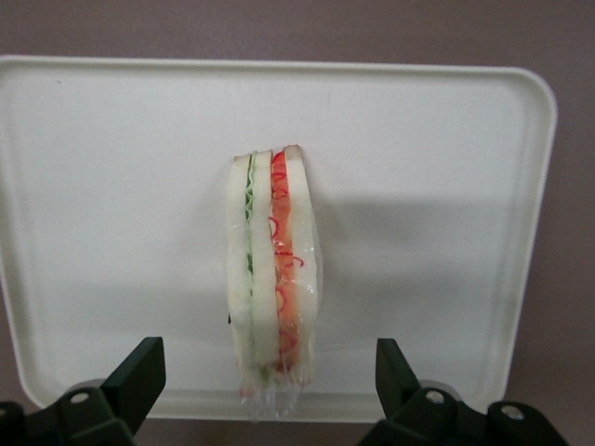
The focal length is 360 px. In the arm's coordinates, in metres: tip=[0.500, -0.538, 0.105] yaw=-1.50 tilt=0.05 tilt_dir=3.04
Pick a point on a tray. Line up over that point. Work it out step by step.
Tray: pixel (112, 186)
Going straight down, the gripper lands at: (276, 323)
Offset right in the picture ≈ -0.120 m
Offset up in the picture ≈ 0.062 m
Picture right, in the arm's axes = (cos(yaw), sin(yaw)) = (cos(-1.50), sin(-1.50)) = (0.071, -0.997)
Picture up, in the arm's axes = (-sin(yaw), cos(yaw)) = (0.997, 0.071)
Move = offset right × picture right + offset up × picture up = -0.120 × (0.071, -0.997) + 0.062 × (0.997, 0.071) = (0.053, 0.124) m
Target = tip + move = (0.500, -0.538) + (0.053, 0.124) = (0.553, -0.414) m
Distance to move = √(0.053² + 0.124²) = 0.135 m
Lined up to begin with (within 0.02 m)? 0.135 ≥ 0.02, so no
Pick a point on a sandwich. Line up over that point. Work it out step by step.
Sandwich: pixel (273, 279)
Going straight down, the gripper lands at: (276, 323)
Offset right in the picture ≈ -0.002 m
Offset up in the picture ≈ 0.020 m
Picture right, in the arm's axes = (cos(yaw), sin(yaw)) = (cos(-1.50), sin(-1.50)) = (0.071, -0.997)
Picture up, in the arm's axes = (-sin(yaw), cos(yaw)) = (0.997, 0.071)
Move = offset right × picture right + offset up × picture up = -0.002 × (0.071, -0.997) + 0.020 × (0.997, 0.071) = (0.020, 0.003) m
Target = tip + move = (0.500, -0.538) + (0.020, 0.003) = (0.520, -0.535) m
Distance to move = √(0.020² + 0.003²) = 0.02022 m
Lined up to begin with (within 0.02 m)? 0.02022 ≥ 0.02, so no
